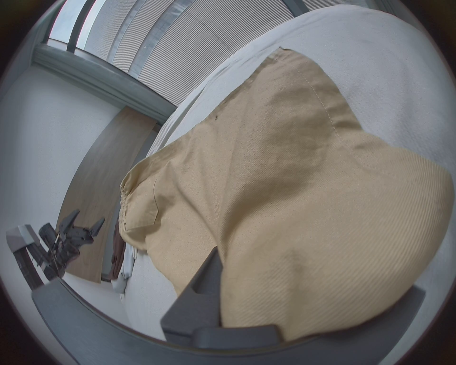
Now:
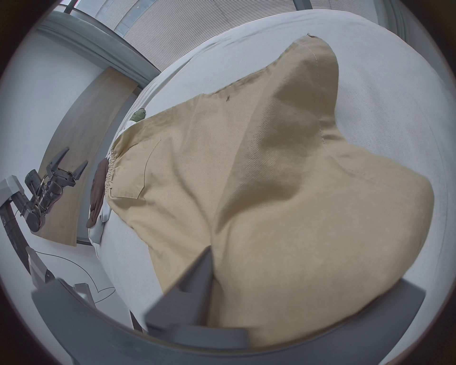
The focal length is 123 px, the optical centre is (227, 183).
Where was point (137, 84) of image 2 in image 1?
[156, 122]
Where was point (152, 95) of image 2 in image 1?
[168, 134]
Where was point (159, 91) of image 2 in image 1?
[174, 129]
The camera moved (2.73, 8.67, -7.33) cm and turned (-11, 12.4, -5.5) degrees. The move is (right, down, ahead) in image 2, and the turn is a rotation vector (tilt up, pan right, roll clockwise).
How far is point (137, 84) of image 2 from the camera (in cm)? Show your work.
Match in image 1: (156, 122)
Lens distortion: too large to triangulate
Depth by eye ≈ 87.4 cm
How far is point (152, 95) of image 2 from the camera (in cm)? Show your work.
Match in image 1: (168, 134)
Lens distortion: too large to triangulate
Depth by eye ≈ 44.3 cm
